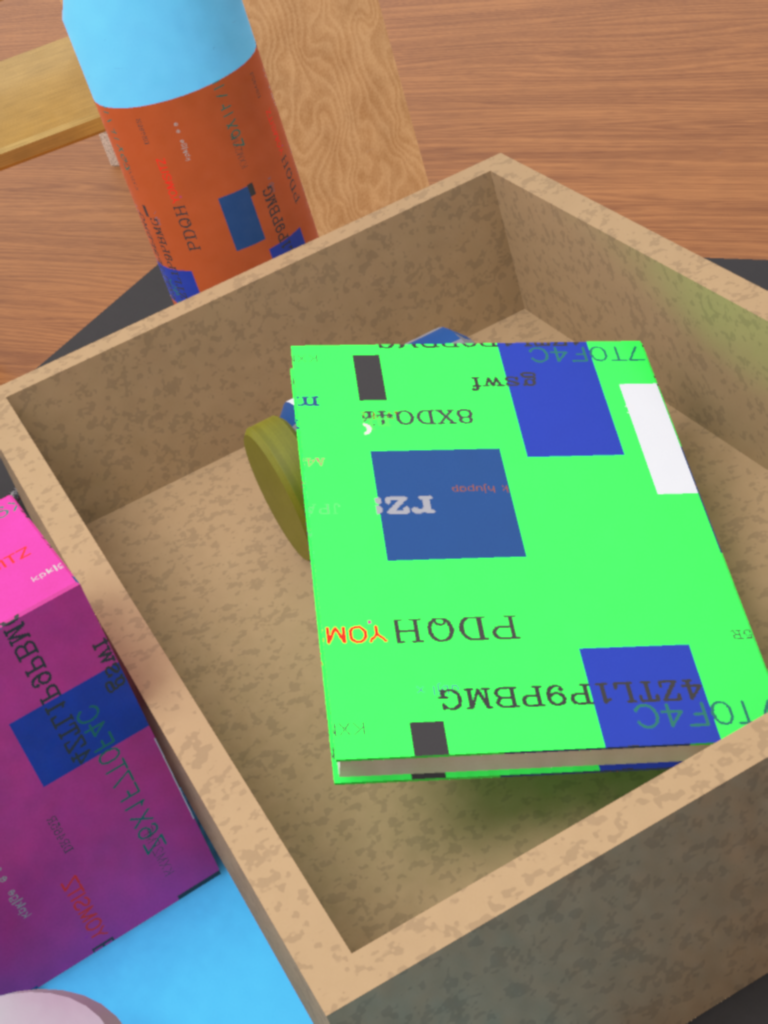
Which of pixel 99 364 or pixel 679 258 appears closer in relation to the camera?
pixel 679 258

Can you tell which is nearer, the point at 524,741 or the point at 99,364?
the point at 524,741

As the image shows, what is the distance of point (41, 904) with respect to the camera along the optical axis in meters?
0.484

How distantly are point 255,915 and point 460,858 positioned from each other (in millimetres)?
65

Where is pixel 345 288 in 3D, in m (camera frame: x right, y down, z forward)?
(-0.017, -0.099, 0.707)

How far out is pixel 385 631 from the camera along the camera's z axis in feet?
1.597

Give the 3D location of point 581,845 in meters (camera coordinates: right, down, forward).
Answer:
(0.048, 0.080, 0.385)

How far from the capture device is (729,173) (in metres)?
2.551

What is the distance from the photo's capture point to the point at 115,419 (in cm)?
68.7

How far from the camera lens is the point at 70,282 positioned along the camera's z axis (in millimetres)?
2909

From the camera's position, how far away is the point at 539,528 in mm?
526

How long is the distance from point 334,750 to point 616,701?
84 mm

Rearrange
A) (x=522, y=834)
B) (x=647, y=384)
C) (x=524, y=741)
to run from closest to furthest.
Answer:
(x=524, y=741)
(x=522, y=834)
(x=647, y=384)

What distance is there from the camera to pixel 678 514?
53.5 centimetres

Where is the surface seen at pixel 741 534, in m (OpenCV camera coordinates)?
(0.129, 0.008, 0.577)

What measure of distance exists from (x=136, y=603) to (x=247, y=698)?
0.089 metres

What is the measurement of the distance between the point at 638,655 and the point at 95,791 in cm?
16.9

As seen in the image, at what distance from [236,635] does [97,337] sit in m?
0.305

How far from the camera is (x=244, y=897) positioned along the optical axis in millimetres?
488

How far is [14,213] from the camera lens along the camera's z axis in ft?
10.723

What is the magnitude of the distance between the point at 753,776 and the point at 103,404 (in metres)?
0.375

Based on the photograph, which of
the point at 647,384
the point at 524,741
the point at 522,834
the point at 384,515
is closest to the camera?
the point at 524,741
